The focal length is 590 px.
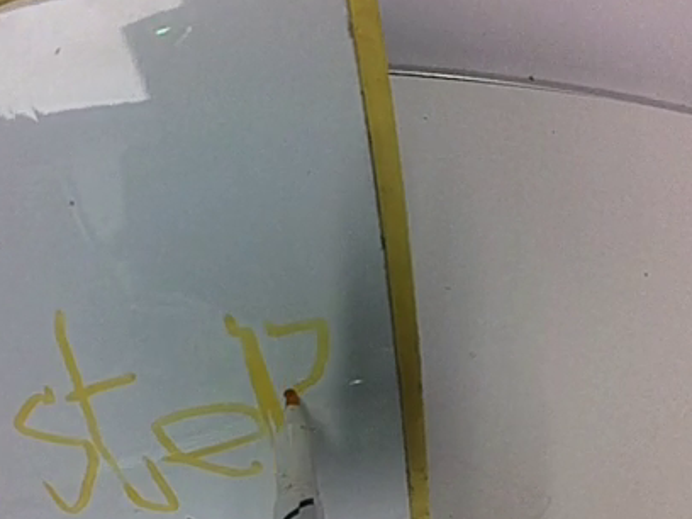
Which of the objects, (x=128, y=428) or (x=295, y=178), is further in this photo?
(x=128, y=428)

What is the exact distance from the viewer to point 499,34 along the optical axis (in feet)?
1.380

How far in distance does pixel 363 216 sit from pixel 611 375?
0.640ft

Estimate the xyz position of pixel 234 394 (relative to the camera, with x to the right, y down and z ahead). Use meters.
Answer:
(-0.028, 0.034, 0.142)

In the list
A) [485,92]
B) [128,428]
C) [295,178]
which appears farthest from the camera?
[485,92]

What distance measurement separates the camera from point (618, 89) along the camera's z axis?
1.419 ft

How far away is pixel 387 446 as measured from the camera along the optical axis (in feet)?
0.513

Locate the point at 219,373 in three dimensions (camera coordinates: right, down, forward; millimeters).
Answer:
(-31, 28, 139)

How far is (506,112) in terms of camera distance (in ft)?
1.276

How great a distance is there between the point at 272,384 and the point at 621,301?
0.222 meters

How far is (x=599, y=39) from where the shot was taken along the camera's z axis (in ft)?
1.326

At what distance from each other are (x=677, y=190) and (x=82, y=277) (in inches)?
13.98

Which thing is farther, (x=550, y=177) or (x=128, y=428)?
(x=550, y=177)

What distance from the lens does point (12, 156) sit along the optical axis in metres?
0.109

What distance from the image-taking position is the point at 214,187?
0.120 meters

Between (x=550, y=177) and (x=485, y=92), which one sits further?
(x=485, y=92)

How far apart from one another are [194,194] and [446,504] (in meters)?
0.176

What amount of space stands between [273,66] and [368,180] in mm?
31

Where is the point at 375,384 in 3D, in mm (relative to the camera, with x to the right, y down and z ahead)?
(8, 32, 147)

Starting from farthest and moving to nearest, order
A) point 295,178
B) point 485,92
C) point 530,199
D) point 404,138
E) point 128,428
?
point 485,92 > point 404,138 > point 530,199 > point 128,428 > point 295,178

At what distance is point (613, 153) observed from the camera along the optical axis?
362 mm

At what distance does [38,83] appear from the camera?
10.5 centimetres

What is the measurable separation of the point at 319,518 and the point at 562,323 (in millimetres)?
214
